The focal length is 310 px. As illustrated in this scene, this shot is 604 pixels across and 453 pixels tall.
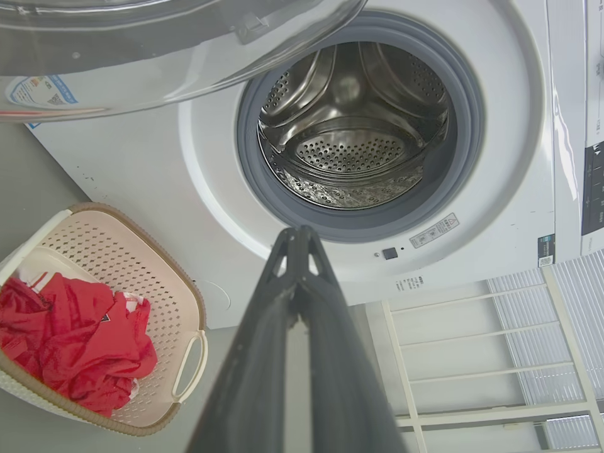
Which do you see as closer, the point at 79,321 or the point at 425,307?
the point at 79,321

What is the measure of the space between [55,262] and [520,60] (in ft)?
2.302

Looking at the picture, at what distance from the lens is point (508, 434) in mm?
1498

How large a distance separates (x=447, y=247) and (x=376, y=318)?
1632 millimetres

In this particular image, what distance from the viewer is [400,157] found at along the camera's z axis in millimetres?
834

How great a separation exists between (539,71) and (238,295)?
604 mm

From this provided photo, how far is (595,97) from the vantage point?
360mm

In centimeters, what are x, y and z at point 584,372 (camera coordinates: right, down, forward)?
(130.8, 67.7, 138.3)

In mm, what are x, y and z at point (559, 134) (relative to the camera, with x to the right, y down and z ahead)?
(333, -119, 387)

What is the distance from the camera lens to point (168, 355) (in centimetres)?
52.8

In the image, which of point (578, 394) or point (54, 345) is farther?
point (578, 394)

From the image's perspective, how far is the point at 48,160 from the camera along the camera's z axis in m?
0.513

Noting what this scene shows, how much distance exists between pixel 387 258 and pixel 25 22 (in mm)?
537

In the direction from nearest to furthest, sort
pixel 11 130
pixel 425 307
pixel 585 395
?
pixel 11 130 < pixel 585 395 < pixel 425 307

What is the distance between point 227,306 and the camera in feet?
2.215

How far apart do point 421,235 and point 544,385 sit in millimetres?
1559

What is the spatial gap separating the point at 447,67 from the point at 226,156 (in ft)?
1.076

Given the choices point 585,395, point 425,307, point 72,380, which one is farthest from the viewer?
point 425,307

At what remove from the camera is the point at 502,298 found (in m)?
1.672

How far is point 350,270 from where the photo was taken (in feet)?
1.907

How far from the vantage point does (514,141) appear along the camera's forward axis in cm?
40.5

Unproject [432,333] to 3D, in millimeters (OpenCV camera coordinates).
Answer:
(763, 631, 1825)

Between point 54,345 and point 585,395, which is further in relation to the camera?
point 585,395
